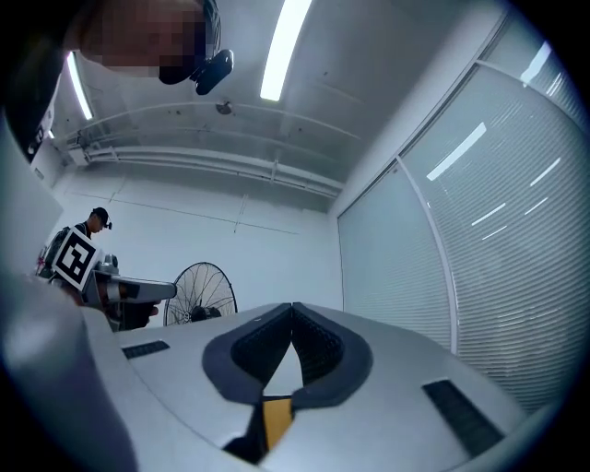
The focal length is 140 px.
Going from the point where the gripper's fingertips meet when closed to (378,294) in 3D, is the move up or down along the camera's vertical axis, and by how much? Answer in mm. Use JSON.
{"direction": "down", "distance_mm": 463}

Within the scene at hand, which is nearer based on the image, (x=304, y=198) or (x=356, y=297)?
(x=356, y=297)

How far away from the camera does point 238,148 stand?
2391 millimetres

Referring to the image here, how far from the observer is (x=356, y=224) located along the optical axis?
1.552m

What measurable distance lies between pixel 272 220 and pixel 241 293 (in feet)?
3.616

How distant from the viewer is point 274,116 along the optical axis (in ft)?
6.469

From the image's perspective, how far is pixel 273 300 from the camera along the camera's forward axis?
4.982 feet

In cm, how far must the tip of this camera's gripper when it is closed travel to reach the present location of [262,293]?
159.0

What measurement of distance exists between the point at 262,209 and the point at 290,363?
2062 millimetres

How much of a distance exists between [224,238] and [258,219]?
0.553 meters

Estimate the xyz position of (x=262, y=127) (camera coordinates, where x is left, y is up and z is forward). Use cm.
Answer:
(55.2, 195.7, 214.3)

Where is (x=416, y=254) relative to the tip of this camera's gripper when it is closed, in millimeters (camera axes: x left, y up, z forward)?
(-873, -87, 676)

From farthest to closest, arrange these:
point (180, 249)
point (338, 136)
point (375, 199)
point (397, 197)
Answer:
point (338, 136) > point (180, 249) > point (375, 199) > point (397, 197)

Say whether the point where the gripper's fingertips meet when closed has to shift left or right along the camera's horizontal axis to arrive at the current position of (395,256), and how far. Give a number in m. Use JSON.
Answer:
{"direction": "right", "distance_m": 0.828}

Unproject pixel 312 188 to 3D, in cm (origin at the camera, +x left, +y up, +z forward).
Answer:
(-30.5, 69.4, 201.0)

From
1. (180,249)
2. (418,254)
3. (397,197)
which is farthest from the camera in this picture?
(180,249)

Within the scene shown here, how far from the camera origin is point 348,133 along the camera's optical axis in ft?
4.849

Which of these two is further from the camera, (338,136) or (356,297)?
(338,136)

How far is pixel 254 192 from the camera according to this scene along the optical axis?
2255mm

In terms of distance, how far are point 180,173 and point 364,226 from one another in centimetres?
314.4

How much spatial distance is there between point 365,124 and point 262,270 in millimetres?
2416

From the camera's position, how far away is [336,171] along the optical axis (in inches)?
88.11

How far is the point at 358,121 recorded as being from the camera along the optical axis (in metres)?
1.693

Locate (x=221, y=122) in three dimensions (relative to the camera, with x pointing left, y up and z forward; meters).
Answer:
(1.328, 2.117, 2.020)

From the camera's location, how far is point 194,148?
1.490m

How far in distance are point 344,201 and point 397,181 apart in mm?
876

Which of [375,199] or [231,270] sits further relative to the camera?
[231,270]
